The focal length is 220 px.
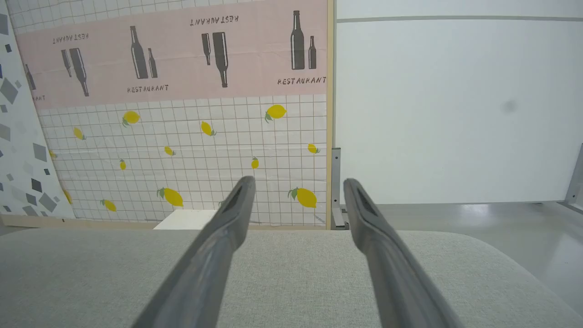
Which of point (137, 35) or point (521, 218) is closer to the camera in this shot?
point (137, 35)

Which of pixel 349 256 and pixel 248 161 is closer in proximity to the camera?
pixel 349 256

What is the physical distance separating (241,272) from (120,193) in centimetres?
98.2

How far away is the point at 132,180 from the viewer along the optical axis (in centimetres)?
98.2

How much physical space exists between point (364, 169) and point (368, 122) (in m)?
0.216

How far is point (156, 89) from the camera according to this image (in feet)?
2.792

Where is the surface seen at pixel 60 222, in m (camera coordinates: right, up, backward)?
(-1.179, -0.307, -1.094)

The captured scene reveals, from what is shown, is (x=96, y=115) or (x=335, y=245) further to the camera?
(x=96, y=115)

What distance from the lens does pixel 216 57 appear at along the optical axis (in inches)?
31.53

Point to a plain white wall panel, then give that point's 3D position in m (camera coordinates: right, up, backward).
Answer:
(455, 110), at (0.697, 0.225, -0.938)

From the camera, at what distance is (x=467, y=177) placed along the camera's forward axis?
101.5 cm

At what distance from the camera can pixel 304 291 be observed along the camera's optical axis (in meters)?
0.293

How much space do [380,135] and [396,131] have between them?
7.2 centimetres

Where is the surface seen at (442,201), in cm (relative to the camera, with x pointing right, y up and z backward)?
(72.2, -18.3, -105.9)

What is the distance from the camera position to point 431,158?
1.006 m

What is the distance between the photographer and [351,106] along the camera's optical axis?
3.197 feet

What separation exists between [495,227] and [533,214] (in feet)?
0.921

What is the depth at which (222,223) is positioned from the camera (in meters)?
0.081
